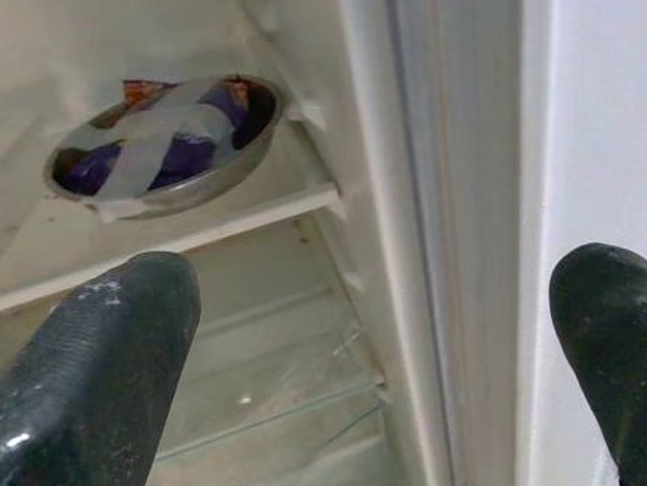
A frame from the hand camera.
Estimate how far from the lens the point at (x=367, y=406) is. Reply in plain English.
Its depth is about 50.7 cm.
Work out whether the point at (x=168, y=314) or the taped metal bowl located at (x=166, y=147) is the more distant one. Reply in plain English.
the taped metal bowl located at (x=166, y=147)
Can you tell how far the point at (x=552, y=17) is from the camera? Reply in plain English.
It's 16.0 cm away.
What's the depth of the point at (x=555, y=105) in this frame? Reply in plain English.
Estimated at 17.9 cm.
